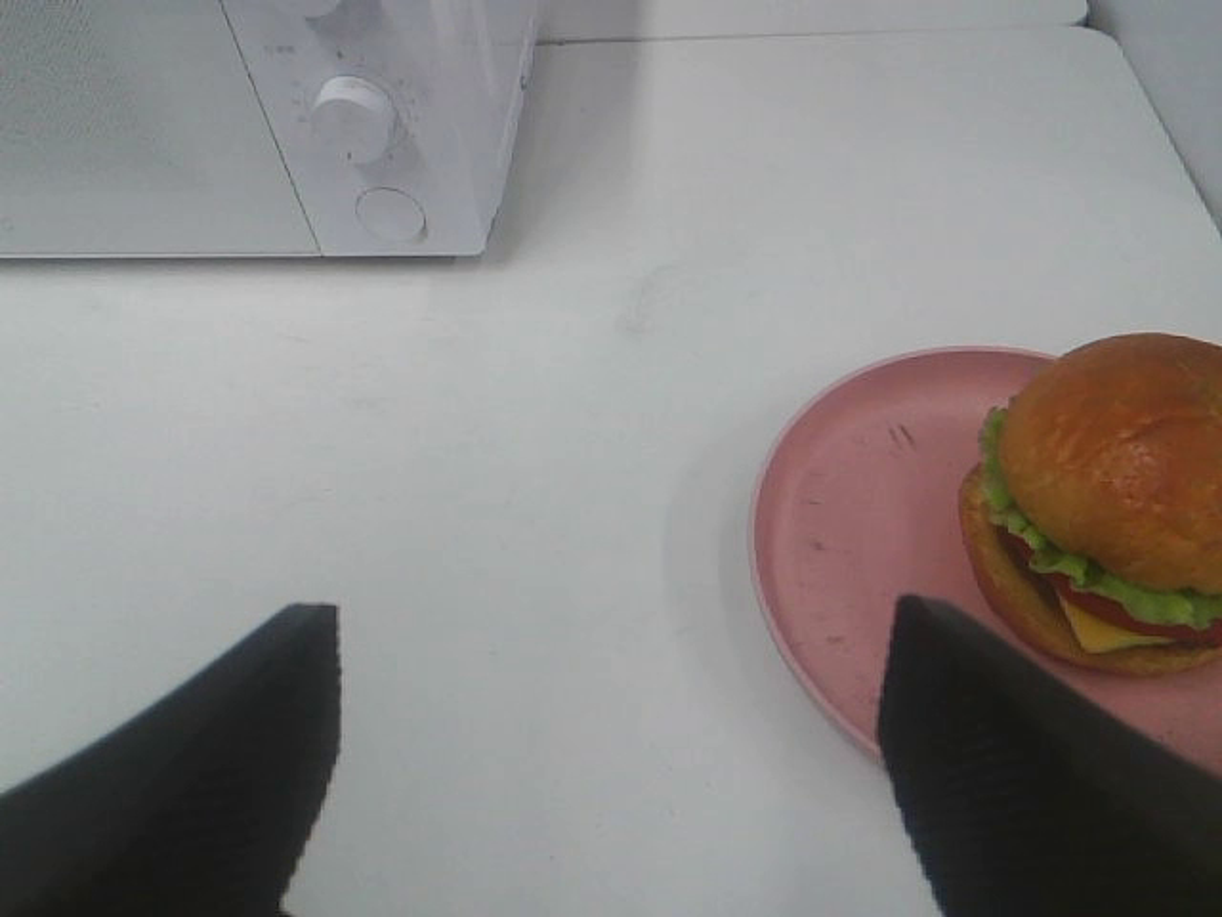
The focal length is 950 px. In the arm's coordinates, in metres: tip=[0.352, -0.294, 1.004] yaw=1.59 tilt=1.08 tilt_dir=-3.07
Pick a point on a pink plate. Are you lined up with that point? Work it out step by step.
Pink plate: at (860, 533)
Where the gripper would land if lowered vertically: below the picture
Error right in the picture: about 0.093 m
Error up in the picture: about 0.170 m
Picture right, in the arm's axes = (cos(yaw), sin(yaw)) = (cos(1.59), sin(1.59)) = (-0.019, 1.000)
Picture up, in the arm's axes = (-sin(yaw), cos(yaw)) = (-1.000, -0.019)
Move = error right * picture right + error up * picture up = 0.093 * (-0.019, 1.000) + 0.170 * (-1.000, -0.019) = (-0.172, 0.090) m
Goal = tip + move = (0.352, -0.294) + (-0.172, 0.090) = (0.180, -0.204) m
Distance to move = sqrt((-0.172)^2 + 0.090^2) = 0.194 m
Lined up (within 0.02 m)? 0.194 >= 0.02, so no
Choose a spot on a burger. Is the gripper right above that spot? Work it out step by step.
Burger: at (1108, 497)
Where the gripper would land if lowered vertically: below the picture
Error right in the picture: about 0.158 m
Error up in the picture: about 0.133 m
Picture right, in the arm's axes = (cos(yaw), sin(yaw)) = (cos(1.59), sin(1.59)) = (-0.019, 1.000)
Picture up, in the arm's axes = (-sin(yaw), cos(yaw)) = (-1.000, -0.019)
Move = error right * picture right + error up * picture up = 0.158 * (-0.019, 1.000) + 0.133 * (-1.000, -0.019) = (-0.136, 0.155) m
Goal = tip + move = (0.352, -0.294) + (-0.136, 0.155) = (0.216, -0.139) m
Distance to move = sqrt((-0.136)^2 + 0.155^2) = 0.206 m
Lined up (within 0.02 m)? 0.206 >= 0.02, so no
